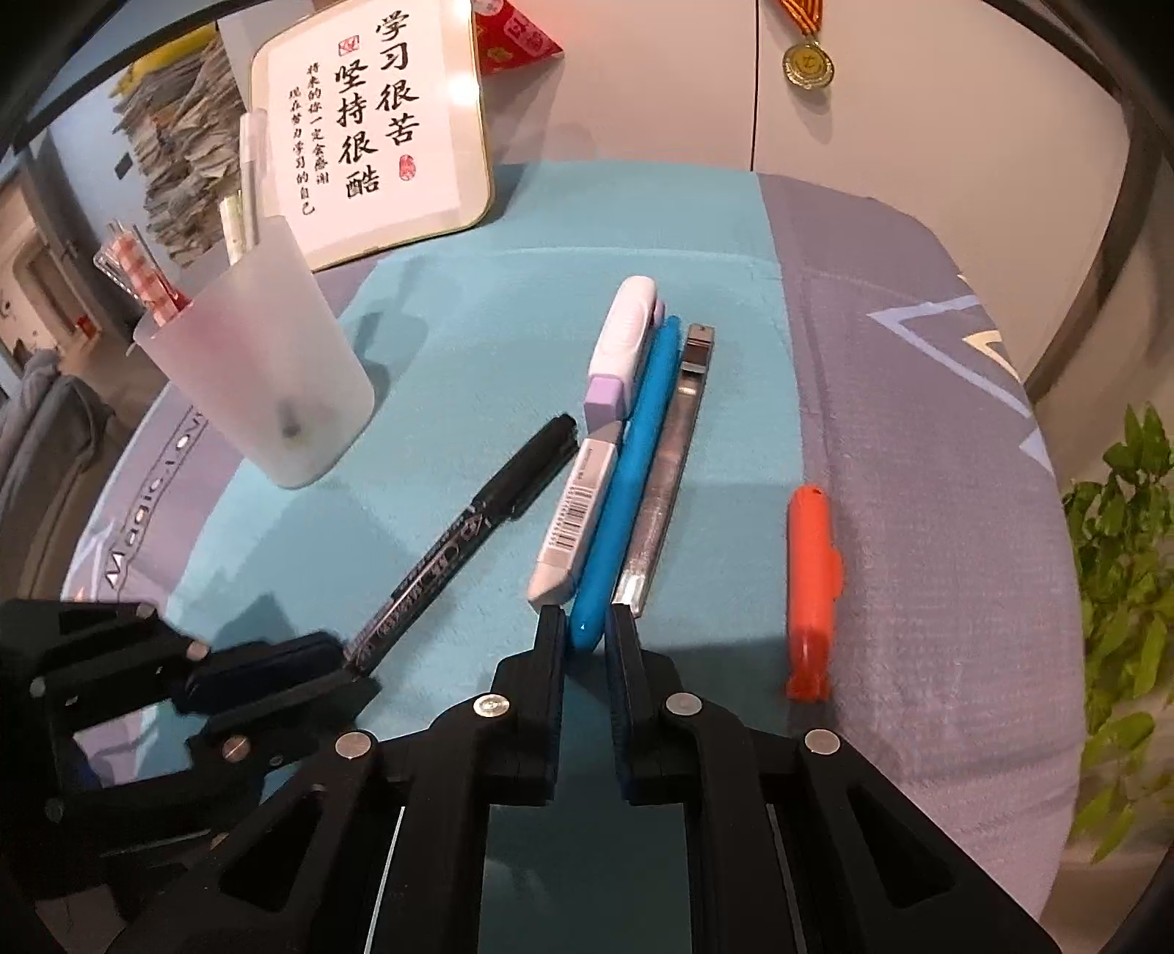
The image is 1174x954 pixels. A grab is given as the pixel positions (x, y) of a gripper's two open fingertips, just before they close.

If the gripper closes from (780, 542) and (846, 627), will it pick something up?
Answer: No

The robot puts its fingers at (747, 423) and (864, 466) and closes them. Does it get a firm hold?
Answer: No

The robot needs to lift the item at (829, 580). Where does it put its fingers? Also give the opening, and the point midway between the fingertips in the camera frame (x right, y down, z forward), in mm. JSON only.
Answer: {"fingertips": [[761, 578], [861, 588]], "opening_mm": 35, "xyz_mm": [71, 25, 125]}

